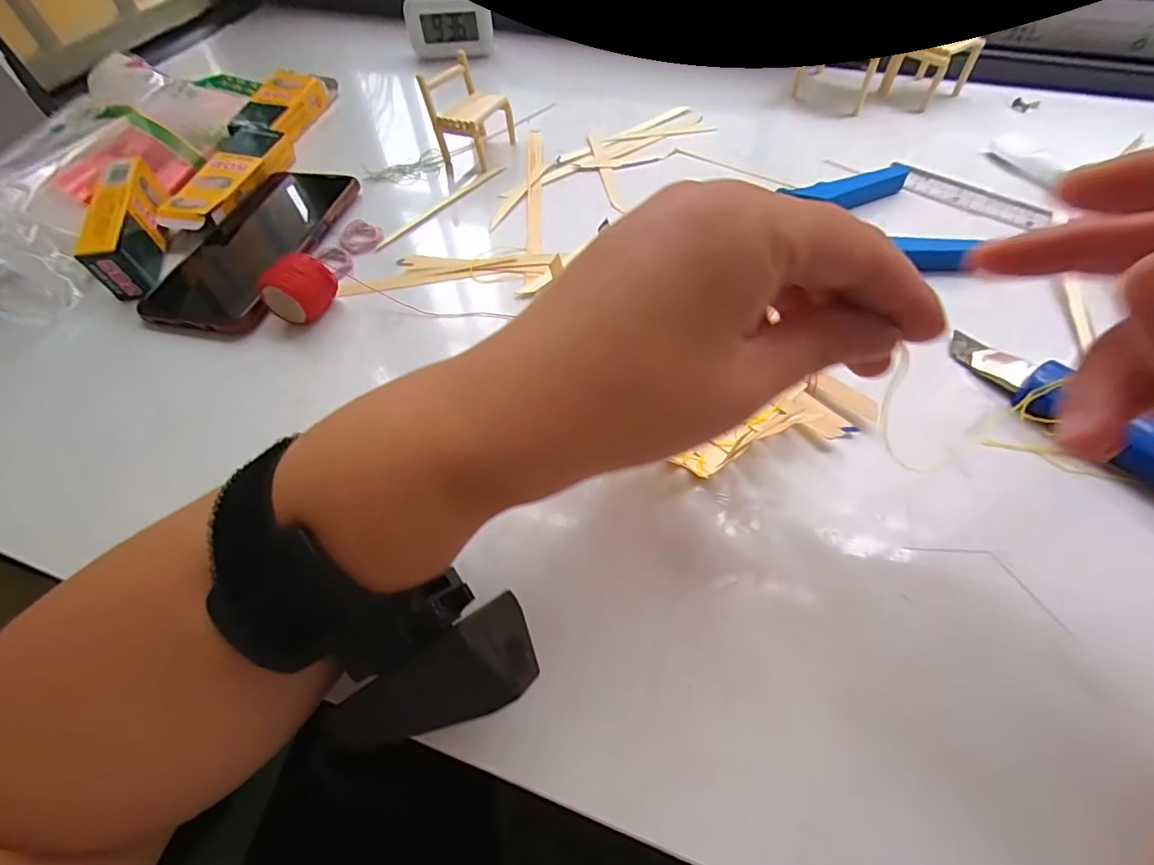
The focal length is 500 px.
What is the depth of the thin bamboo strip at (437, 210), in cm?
38.0
